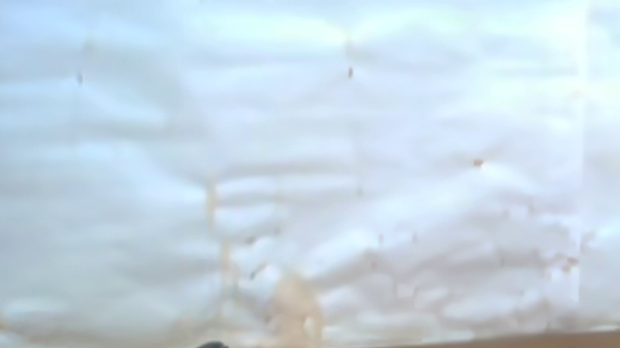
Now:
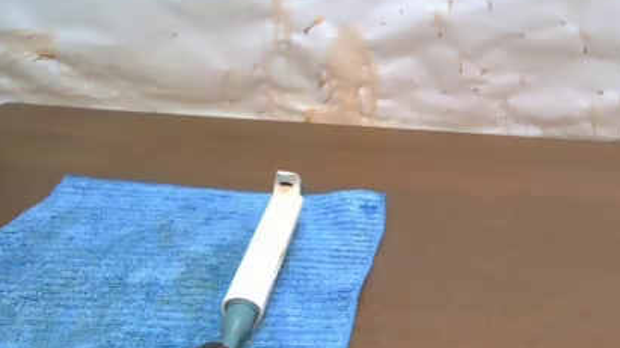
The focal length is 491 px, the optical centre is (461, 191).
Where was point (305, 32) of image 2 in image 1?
[251, 277]
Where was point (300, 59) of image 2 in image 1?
[248, 300]
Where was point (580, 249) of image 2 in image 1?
out of view
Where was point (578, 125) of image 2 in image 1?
[506, 324]
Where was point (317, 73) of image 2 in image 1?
[264, 310]
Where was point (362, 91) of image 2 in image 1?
[308, 320]
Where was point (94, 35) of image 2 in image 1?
[45, 303]
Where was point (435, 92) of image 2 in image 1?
[374, 313]
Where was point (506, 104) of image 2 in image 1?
[440, 315]
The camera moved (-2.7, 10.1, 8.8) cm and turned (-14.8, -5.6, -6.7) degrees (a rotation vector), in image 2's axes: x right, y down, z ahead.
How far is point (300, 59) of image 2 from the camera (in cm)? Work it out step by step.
Match in image 1: (248, 300)
Lens distortion: small
Corrected for the turn = (248, 300) rotated by (14.8, 5.6, 6.7) degrees = (303, 149)
Disparity in y = 149 - 59 = 90 px
Pixels from centre = 149 - 191 = -42 px
Depth = (focal length * move down - pixels from centre * move ahead) / disparity = (491 * 10.1 - (-42) * 8.8) / 90 = (4959.1 - (-369.6)) / 90 = 5328.7 / 90 = 59.2 cm
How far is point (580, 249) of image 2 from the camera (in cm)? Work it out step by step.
Match in image 1: out of view, so can't triangulate
Estimated depth ~ 42.2 cm
